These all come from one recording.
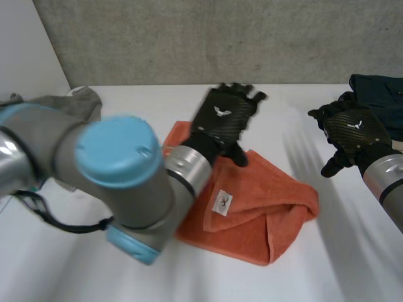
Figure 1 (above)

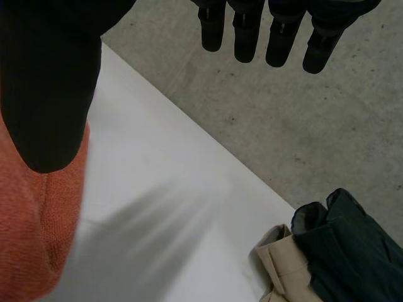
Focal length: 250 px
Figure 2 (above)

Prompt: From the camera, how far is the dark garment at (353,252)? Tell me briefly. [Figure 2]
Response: Maybe 0.255 m.

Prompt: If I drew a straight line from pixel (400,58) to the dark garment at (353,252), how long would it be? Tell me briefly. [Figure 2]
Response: Close to 0.496 m.

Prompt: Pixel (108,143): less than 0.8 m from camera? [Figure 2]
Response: yes

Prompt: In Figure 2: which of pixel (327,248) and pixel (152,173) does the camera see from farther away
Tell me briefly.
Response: It would be pixel (152,173).

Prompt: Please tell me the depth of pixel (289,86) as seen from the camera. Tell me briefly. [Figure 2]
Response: I'd estimate 0.621 m.

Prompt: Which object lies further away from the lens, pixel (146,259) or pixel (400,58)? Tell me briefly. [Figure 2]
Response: It's pixel (400,58).

